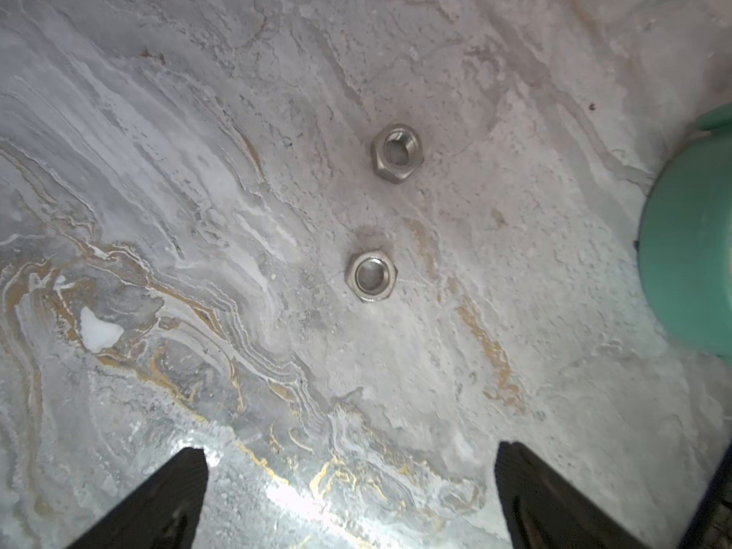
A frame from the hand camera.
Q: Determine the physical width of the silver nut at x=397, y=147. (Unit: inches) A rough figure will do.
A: 1
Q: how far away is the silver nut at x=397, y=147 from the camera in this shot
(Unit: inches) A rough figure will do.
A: 6
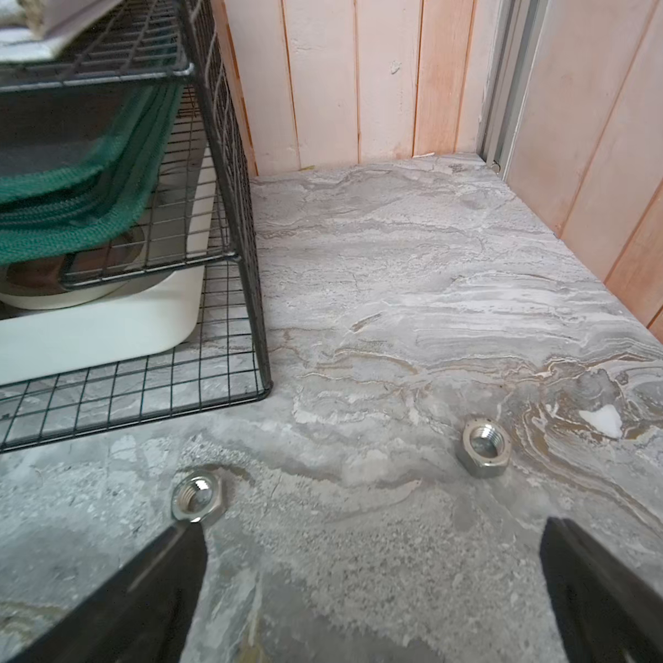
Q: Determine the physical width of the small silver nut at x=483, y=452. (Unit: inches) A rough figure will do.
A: 1
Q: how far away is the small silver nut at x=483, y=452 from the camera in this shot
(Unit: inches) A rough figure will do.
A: 7
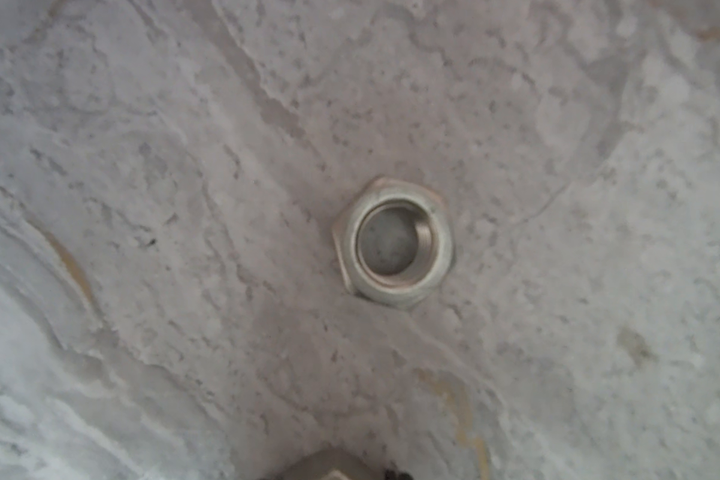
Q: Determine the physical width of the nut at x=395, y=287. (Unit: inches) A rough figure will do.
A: 1
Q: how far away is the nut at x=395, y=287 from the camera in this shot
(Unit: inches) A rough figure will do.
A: 3
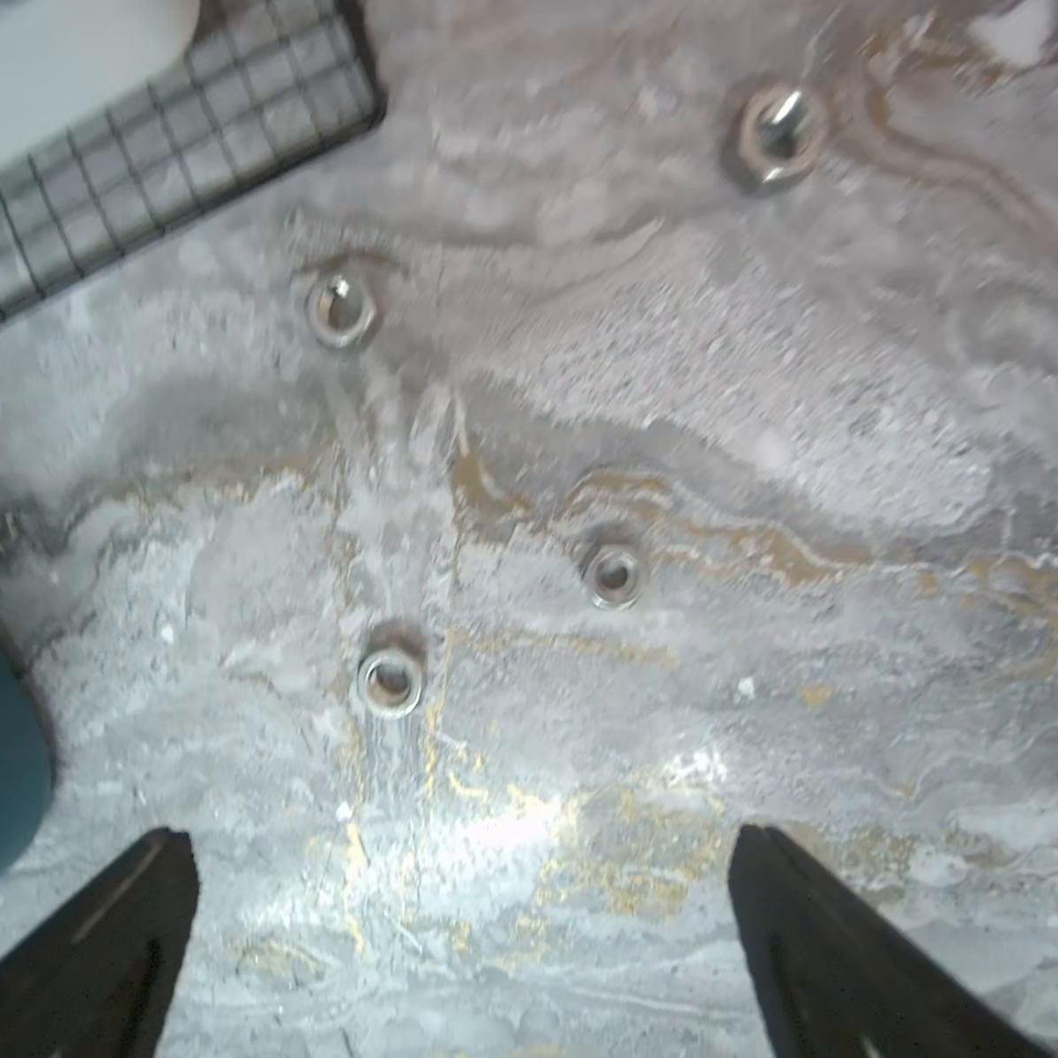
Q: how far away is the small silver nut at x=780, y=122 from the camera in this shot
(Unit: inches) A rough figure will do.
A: 7
